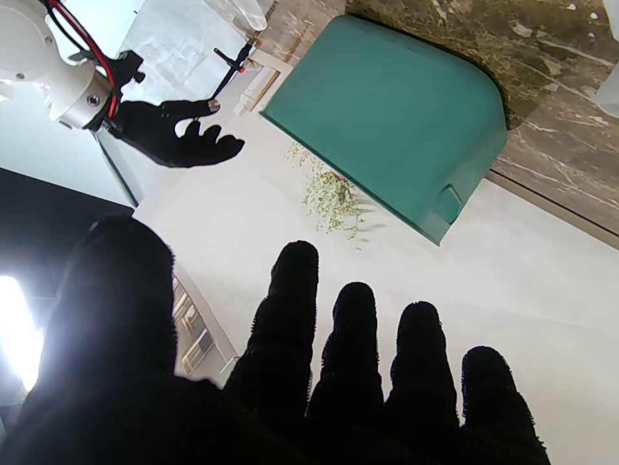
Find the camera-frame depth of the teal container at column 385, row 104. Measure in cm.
Around 33 centimetres.
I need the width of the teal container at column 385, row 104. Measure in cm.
About 14 centimetres across.
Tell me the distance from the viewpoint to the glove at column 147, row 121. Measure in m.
Depth: 0.45 metres.
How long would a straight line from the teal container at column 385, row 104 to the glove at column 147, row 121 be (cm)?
Best guess: 31 centimetres.
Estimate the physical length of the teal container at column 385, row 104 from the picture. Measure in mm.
around 233 millimetres
